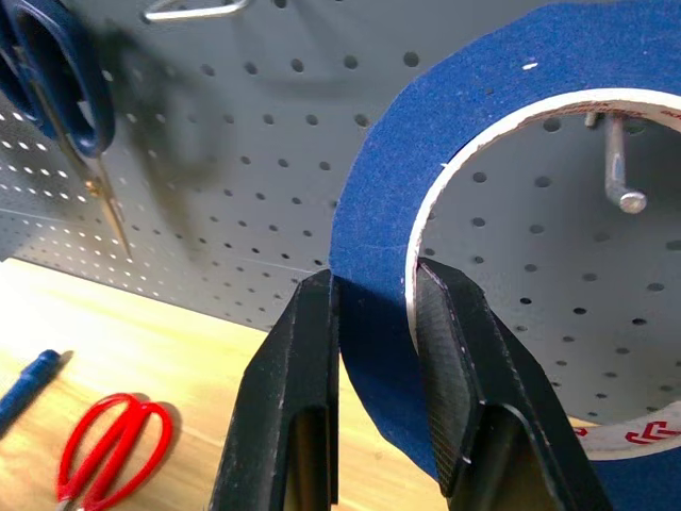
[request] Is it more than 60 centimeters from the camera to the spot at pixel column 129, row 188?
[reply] No.
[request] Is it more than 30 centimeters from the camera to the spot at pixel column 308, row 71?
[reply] No.
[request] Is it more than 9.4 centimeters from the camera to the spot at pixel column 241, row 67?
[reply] Yes.
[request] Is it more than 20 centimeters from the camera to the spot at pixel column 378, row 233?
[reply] No.
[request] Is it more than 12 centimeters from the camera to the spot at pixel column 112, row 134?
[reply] Yes.
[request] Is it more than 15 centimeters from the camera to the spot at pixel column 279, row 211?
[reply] Yes.
